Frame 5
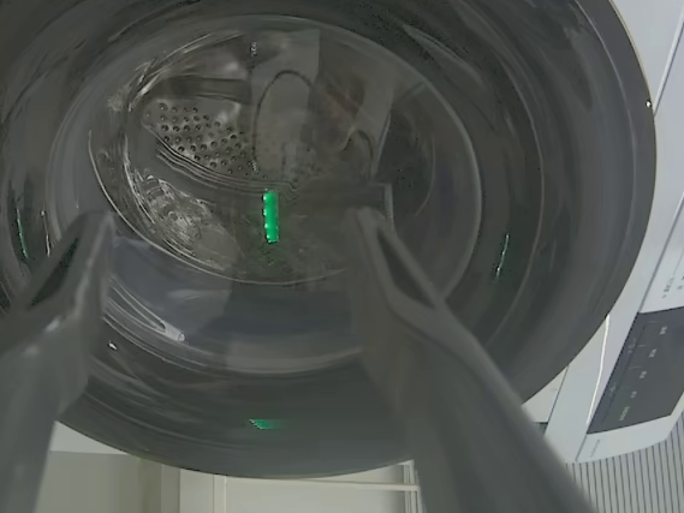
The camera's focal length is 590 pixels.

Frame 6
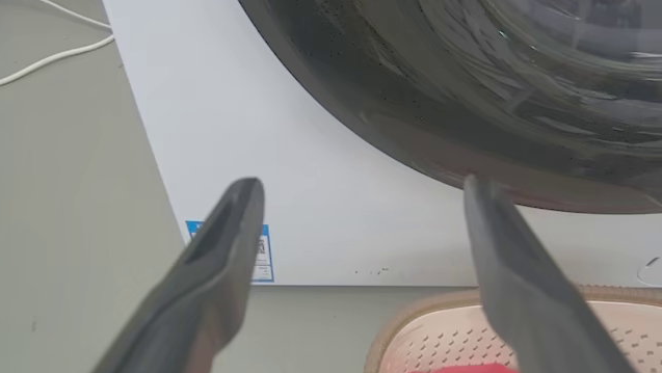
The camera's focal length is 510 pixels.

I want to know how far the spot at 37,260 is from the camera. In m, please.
0.609m.
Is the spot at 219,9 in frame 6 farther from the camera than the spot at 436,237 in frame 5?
No.
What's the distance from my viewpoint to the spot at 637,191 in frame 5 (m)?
0.387m.
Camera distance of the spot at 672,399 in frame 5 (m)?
0.630m.
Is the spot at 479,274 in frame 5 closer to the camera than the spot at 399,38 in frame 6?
No.
